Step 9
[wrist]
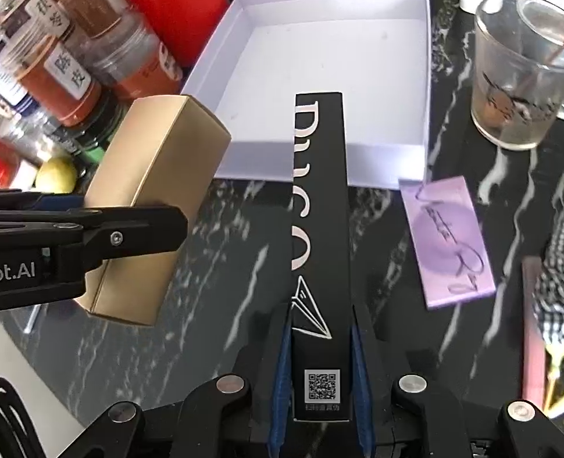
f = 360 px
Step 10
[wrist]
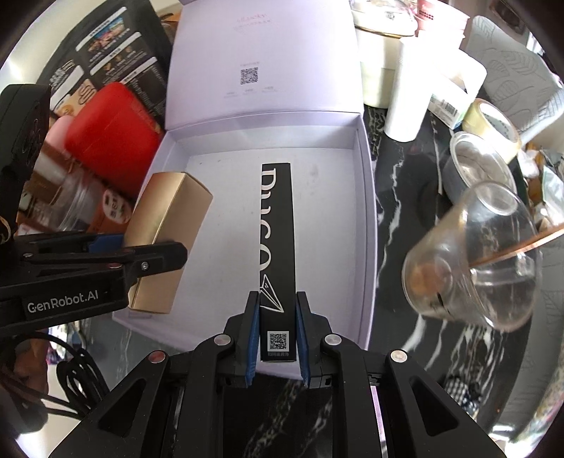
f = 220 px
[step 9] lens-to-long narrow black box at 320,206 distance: 12 centimetres.
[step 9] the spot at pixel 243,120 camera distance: 35 centimetres.
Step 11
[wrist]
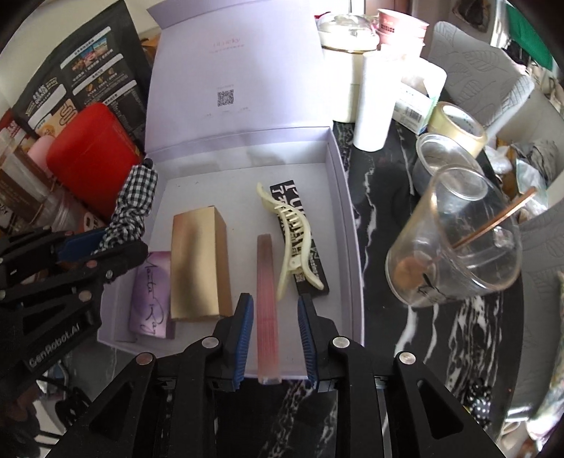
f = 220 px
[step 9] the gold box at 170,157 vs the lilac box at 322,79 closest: The gold box.
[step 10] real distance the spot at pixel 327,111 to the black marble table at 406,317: 20 centimetres.
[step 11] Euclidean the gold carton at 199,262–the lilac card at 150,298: 7 centimetres.
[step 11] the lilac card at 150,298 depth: 18 centimetres.
